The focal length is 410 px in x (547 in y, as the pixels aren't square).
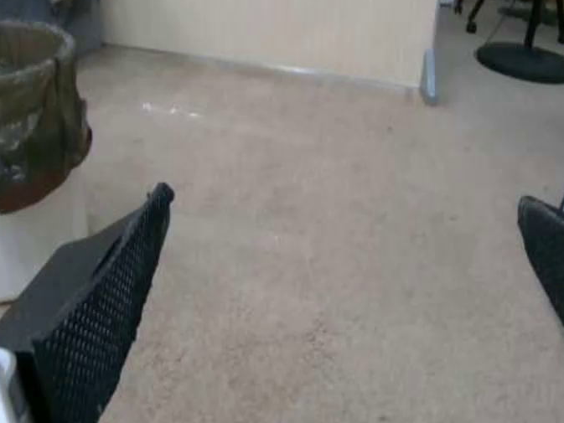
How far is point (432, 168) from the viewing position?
0.949 m

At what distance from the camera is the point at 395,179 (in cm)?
90.1

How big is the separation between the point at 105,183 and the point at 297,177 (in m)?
0.391

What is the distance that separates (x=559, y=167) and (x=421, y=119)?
371mm

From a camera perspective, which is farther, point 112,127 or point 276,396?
point 112,127

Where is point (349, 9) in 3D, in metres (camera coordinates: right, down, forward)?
(0.224, -0.497, 1.333)

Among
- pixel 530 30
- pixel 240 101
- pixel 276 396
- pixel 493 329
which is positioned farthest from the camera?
pixel 530 30

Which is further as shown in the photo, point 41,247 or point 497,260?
point 497,260

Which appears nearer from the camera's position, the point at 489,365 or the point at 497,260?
the point at 489,365

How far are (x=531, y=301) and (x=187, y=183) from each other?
654 millimetres

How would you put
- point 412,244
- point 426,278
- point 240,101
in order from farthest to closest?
point 240,101, point 412,244, point 426,278

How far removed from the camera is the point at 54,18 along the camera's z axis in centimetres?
124.4

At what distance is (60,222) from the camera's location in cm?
62.0

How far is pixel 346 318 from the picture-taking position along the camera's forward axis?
585 mm

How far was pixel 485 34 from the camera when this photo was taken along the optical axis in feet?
6.791

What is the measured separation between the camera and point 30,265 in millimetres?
601

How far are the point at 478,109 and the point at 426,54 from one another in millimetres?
219

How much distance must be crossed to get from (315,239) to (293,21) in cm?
83.1

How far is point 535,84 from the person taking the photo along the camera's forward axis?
4.904ft

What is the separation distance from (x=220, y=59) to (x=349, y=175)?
2.481 feet

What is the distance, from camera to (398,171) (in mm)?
929

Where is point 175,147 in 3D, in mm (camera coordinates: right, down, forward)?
(-243, -110, 972)

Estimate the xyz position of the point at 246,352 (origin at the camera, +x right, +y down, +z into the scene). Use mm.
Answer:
(-45, 137, 538)
